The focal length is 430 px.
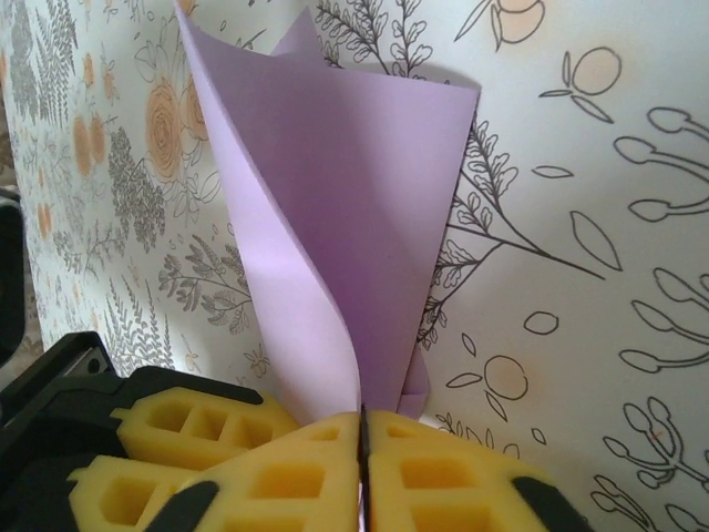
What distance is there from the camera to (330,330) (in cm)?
9.2

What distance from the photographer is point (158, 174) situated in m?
0.197

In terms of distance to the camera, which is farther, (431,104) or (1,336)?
(1,336)

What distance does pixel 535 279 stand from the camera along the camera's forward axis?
0.077 meters

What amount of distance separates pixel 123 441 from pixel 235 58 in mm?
97

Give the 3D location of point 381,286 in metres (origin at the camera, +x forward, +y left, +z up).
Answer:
(0.092, -0.005, -0.004)

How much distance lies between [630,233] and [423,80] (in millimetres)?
47

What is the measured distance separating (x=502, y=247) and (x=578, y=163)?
0.064 feet

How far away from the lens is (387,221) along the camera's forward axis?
0.091 m

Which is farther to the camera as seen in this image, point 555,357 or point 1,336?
point 1,336

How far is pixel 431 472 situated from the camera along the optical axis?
0.234ft

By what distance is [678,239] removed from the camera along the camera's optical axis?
2.39 inches

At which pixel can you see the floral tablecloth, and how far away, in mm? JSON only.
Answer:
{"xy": [576, 222], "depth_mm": 70}

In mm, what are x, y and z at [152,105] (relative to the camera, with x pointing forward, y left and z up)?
(192, 92, 72)

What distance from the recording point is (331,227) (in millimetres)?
94

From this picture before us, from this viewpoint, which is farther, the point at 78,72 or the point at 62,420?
the point at 78,72

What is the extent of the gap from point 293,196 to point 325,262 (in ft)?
0.051

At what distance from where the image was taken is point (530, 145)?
0.074m
